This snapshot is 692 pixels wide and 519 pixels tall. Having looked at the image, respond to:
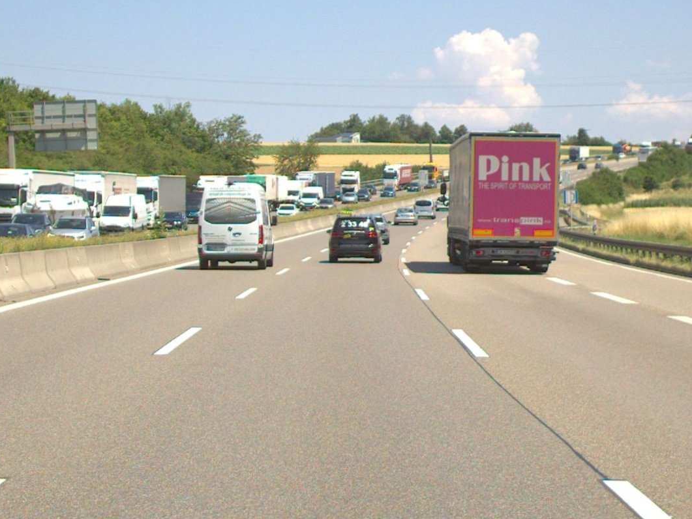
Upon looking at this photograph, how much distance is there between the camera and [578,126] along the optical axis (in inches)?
2439

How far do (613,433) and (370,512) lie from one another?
470cm

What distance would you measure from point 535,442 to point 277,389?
4831mm

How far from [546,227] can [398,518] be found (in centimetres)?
5116

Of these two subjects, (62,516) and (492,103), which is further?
(492,103)

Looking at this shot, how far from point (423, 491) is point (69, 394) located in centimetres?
671

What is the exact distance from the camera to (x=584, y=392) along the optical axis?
19.4m

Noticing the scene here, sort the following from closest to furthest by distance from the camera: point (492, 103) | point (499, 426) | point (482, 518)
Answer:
point (482, 518) → point (499, 426) → point (492, 103)

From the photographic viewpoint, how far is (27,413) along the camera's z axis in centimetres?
1703

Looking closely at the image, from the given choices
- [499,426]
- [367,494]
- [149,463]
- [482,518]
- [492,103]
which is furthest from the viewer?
[492,103]

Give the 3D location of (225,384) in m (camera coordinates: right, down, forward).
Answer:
(-1.07, 1.10, 19.80)

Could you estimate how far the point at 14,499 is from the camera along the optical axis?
469 inches

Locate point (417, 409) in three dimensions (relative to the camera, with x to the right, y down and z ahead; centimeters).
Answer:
(56, 117, 1764)

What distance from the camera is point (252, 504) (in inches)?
465

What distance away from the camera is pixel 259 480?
12.9 metres

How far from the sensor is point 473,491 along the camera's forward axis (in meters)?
12.6

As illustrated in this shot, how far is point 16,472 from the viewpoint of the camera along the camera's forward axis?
1312cm

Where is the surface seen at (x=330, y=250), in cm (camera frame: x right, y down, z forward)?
(-52, -31, 7495)

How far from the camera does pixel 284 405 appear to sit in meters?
18.0

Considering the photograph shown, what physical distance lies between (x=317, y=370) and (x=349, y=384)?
187 cm

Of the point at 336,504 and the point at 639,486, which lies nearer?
the point at 336,504

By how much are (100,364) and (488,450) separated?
8.56 meters

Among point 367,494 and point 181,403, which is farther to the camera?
point 181,403
